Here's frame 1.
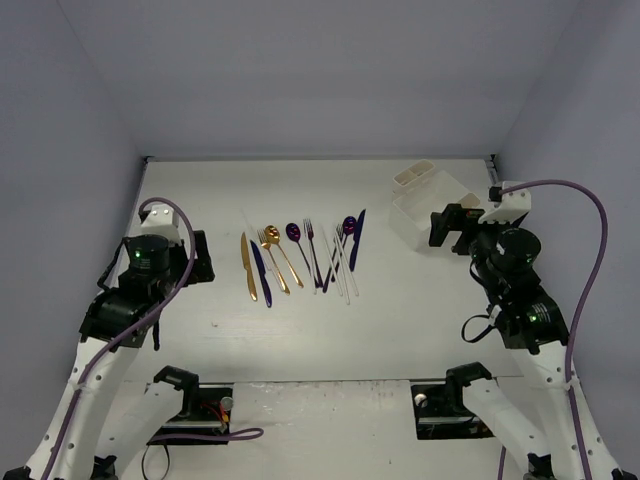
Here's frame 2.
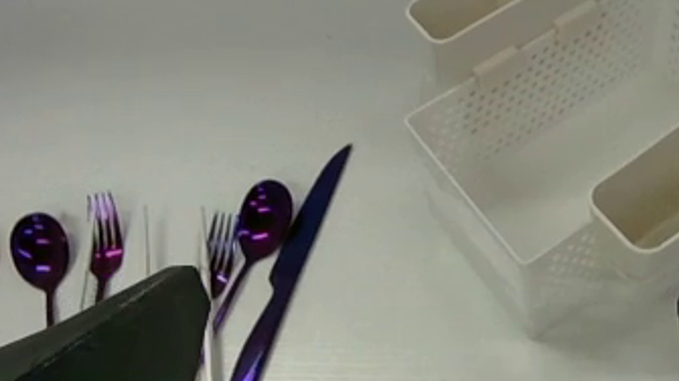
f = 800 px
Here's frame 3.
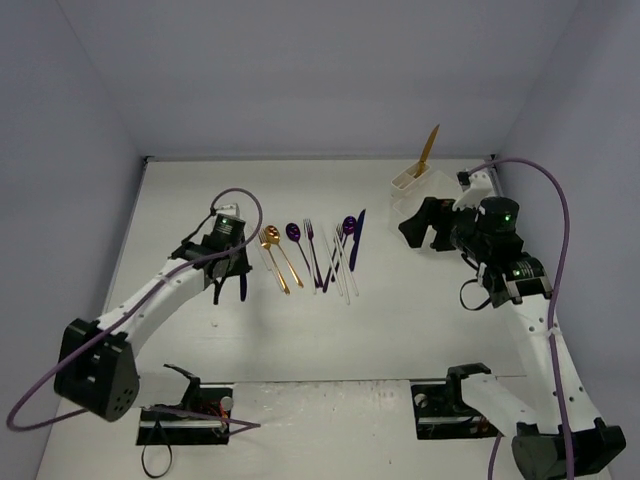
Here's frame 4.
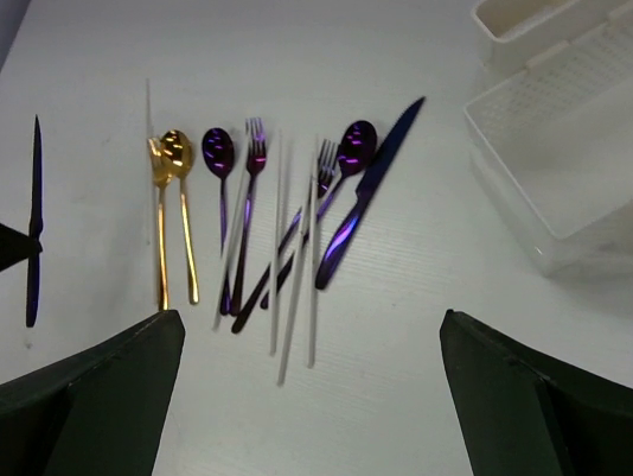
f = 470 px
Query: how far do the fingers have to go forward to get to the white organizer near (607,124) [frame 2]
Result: 12.2 inches
